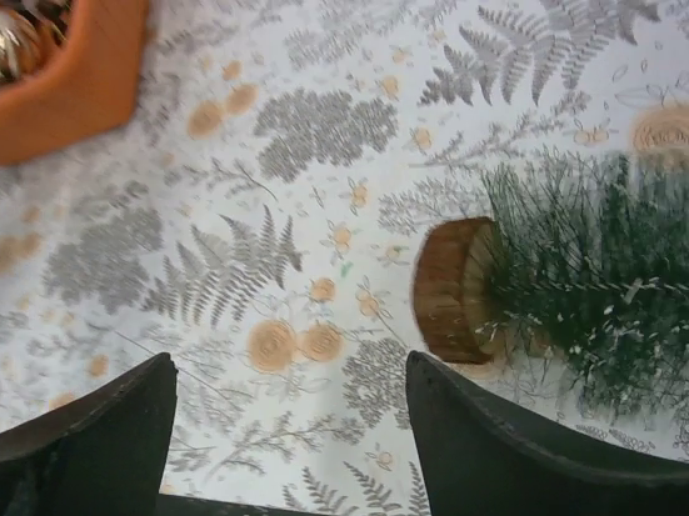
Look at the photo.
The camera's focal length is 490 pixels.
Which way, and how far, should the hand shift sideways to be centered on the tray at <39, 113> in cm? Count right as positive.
-23.9
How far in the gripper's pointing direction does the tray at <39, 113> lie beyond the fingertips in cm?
35.7
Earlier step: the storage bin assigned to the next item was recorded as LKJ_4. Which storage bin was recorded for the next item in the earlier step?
The storage bin recorded for the next item was LKJ_4.
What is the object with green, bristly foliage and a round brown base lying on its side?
A miniature artificial tree
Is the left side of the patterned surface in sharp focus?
No, the left side of the patterned surface appears blurred.
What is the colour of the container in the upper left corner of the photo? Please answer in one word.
Orange
